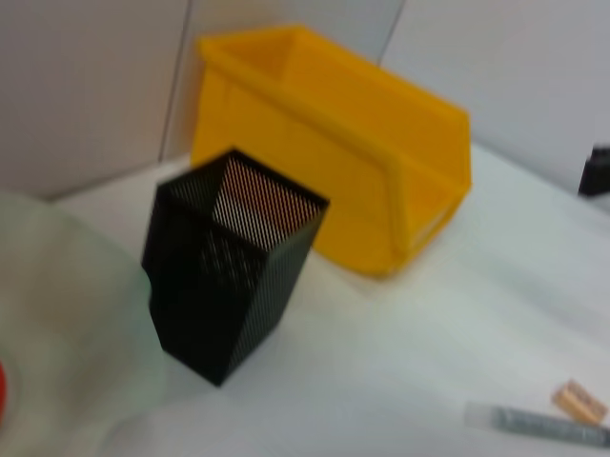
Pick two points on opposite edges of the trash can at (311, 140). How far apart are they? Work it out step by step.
Real size ≈ 24.5 cm
Edge pixels: (199, 82), (453, 214)
Size in pixels = √((453 - 199)² + (214 - 82)²) = 286 px
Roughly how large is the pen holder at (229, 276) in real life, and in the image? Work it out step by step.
Real size ≈ 12.8 cm
Edge pixels: (175, 357), (257, 161)
Size in pixels = √((257 - 175)² + (357 - 161)²) = 212 px
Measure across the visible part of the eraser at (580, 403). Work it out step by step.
Real size ≈ 2.2 cm
Edge pixels: (570, 416), (589, 394)
Size in pixels = √((589 - 570)² + (416 - 394)²) = 29 px
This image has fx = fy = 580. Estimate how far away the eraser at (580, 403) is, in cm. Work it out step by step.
Distance = focal length × real size / size in pixels = 580 × 2.2 / 29 = 44.0 cm
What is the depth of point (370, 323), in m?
0.43
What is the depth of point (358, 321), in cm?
42.7
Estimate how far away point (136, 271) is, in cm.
32.6
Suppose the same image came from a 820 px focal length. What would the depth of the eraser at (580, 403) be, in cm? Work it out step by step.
Distance = focal length × real size / size in pixels = 820 × 2.2 / 29 = 62.2 cm
